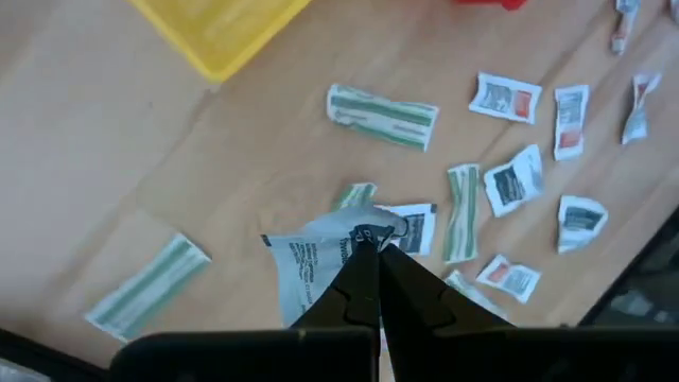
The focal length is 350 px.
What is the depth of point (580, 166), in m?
0.31
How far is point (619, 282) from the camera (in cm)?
36.6
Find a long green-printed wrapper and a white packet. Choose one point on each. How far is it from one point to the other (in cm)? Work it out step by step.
Long green-printed wrapper: pixel (460, 250), depth ≈ 30.0 cm
White packet: pixel (515, 186), depth ≈ 29.6 cm
Gap across the image ≈ 7.3 cm
Depth gap = 30.0 - 29.6 = 0.4 cm
Total distance = sqrt(gap across the image^2 + depth gap^2) = sqrt(7.3^2 + 0.4^2) = 7.3 cm
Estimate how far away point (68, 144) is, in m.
0.21
